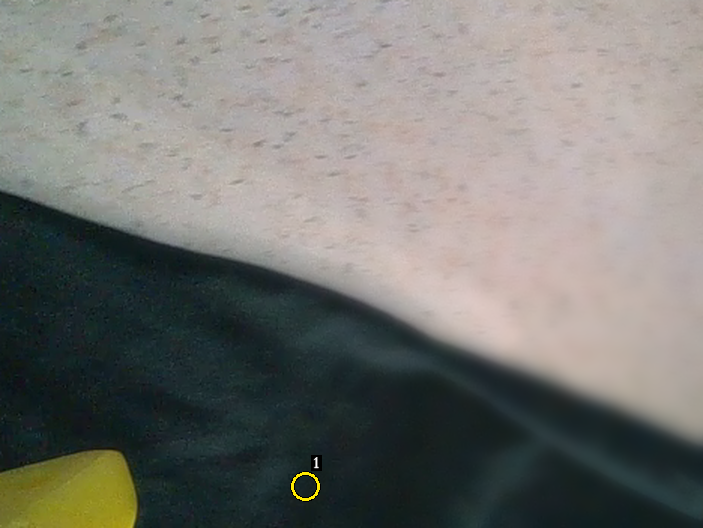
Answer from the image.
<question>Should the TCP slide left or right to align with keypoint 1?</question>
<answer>left</answer>
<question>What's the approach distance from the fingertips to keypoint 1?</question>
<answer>7.4 cm</answer>
